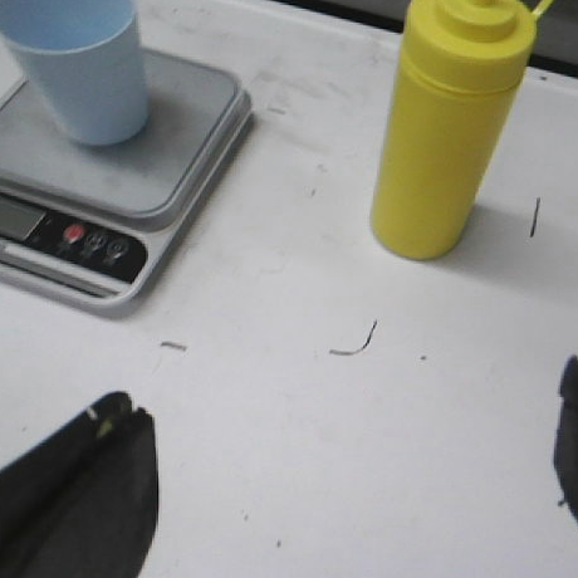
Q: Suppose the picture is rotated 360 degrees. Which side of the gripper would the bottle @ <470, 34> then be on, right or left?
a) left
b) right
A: b)
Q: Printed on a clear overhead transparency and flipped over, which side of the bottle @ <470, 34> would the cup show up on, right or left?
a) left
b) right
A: b)
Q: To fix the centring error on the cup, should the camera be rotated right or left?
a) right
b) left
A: b)
